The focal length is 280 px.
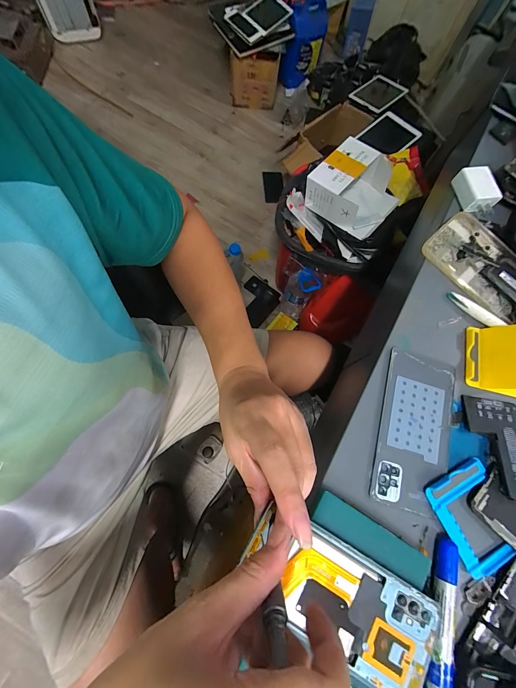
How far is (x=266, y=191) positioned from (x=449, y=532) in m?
1.313

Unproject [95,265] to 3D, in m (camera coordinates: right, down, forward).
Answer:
(-0.143, -0.070, 0.251)

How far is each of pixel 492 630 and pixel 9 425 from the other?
414 millimetres

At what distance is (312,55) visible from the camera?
132.2cm

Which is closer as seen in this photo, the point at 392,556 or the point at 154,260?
the point at 392,556

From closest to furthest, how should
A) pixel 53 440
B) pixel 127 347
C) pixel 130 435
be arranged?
pixel 53 440 → pixel 127 347 → pixel 130 435

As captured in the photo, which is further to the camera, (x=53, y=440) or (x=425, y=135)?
(x=425, y=135)

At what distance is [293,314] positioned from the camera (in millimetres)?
1127

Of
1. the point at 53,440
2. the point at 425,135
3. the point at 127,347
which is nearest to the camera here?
the point at 53,440

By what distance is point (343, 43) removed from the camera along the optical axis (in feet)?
4.819

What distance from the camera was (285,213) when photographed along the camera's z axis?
2.564 ft

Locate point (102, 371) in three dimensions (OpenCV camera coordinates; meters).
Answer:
(-0.146, 0.026, 0.266)

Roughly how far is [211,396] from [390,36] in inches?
67.44

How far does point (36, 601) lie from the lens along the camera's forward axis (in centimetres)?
40.5

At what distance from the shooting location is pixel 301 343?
0.544 metres

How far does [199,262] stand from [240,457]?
0.741ft

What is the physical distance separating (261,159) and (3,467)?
4.674ft

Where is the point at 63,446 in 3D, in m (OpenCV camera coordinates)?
(-0.171, 0.090, 0.250)

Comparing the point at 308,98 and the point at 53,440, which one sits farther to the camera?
the point at 308,98

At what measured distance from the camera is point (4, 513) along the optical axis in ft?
0.704

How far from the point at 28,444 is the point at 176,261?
0.767 ft

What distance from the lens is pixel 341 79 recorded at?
1.352m

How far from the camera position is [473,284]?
13.53 inches
